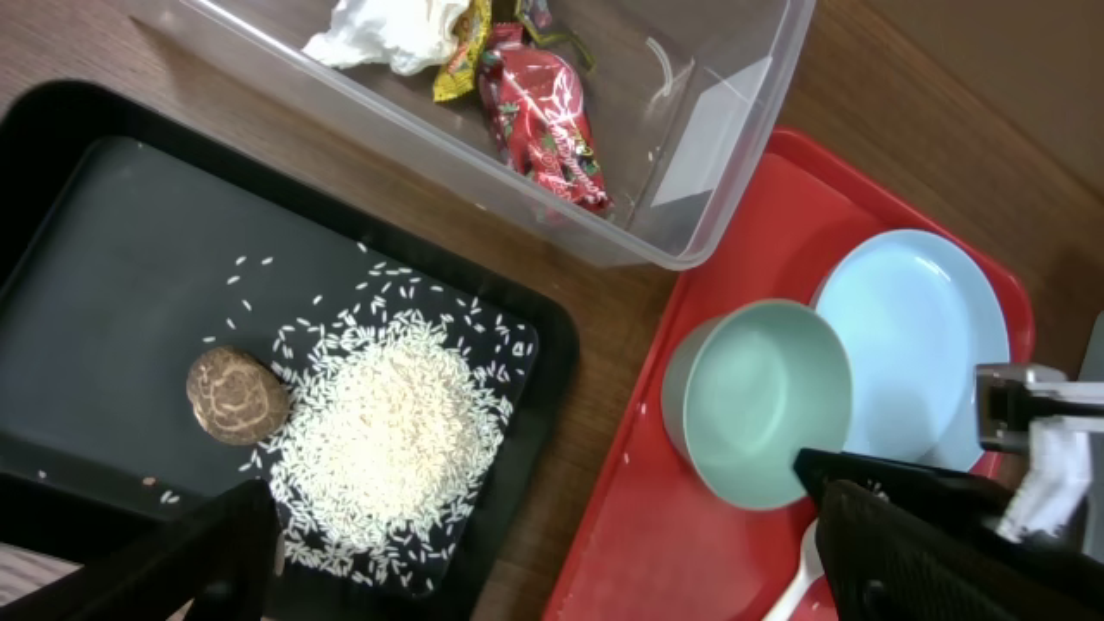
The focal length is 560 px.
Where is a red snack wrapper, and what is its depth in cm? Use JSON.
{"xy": [530, 87], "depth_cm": 29.8}
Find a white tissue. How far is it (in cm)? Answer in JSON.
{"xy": [385, 31], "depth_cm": 28.6}
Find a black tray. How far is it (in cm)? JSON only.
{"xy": [116, 266], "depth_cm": 26.8}
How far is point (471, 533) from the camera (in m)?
0.309
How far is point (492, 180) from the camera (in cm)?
25.7
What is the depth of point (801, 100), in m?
0.396
